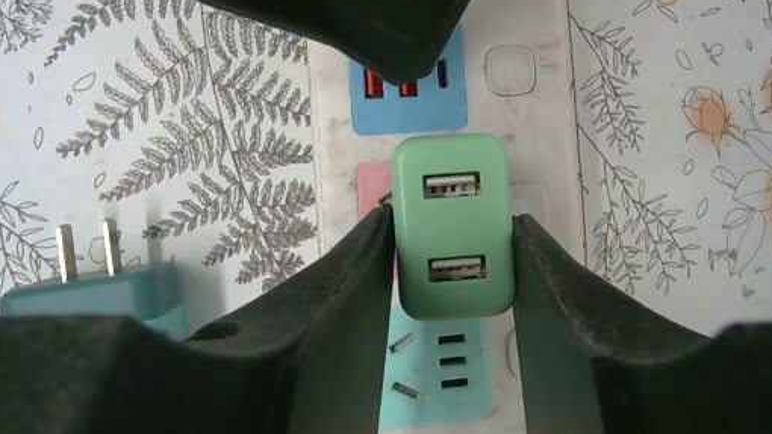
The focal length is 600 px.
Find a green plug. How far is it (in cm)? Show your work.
Location: (450, 180)
Endpoints: (448, 135), (457, 318)
Apparent span = sqrt((457 - 448)**2 + (318 - 135)**2) = 183 px
Physical span ~ 3.9 cm
Depth = focal length * physical span / apparent span = 600 * 3.9 / 183 = 12.8 cm
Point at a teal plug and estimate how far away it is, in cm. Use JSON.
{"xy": [144, 294], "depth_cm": 16.6}
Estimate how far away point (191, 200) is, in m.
0.193
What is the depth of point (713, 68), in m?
0.222
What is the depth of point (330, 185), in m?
0.170
